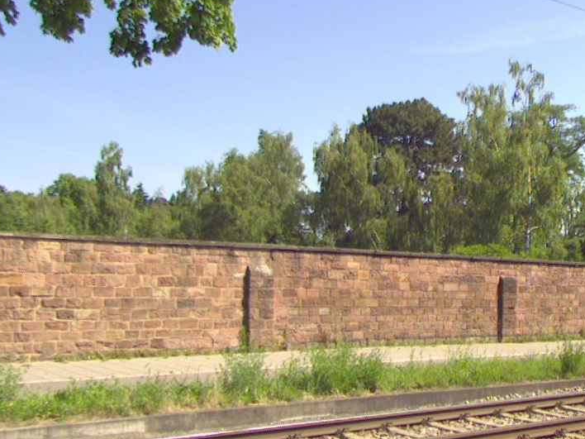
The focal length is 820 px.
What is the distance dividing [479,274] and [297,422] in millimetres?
11359

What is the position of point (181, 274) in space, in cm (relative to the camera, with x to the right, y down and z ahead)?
(-201, 99, 1543)

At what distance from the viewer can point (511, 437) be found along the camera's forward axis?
8.26 metres

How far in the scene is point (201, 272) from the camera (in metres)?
15.7

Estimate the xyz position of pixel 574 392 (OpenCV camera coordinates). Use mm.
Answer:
(4064, 2380, 11294)

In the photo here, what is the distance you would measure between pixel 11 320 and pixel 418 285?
8885 millimetres

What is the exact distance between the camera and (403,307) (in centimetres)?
1838

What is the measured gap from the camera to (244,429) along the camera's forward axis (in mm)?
8209

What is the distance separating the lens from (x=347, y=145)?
53.6 m

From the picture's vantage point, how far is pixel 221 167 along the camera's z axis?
225ft

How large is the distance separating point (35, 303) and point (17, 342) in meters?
0.67

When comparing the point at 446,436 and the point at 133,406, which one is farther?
the point at 133,406

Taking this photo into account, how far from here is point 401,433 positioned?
8.85 m

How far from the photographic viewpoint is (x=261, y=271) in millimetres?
16362

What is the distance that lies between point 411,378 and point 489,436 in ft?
10.0

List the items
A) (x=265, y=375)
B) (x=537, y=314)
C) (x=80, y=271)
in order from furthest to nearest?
(x=537, y=314)
(x=80, y=271)
(x=265, y=375)

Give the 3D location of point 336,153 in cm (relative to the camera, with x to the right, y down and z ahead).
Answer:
(297, -407, 5341)

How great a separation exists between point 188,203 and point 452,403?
65.9m

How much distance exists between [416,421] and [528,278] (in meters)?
12.2

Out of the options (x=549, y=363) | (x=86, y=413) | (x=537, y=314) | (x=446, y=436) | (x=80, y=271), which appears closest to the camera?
(x=446, y=436)

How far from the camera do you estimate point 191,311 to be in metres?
15.5

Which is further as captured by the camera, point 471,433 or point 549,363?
point 549,363

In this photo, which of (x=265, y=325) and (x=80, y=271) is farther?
(x=265, y=325)
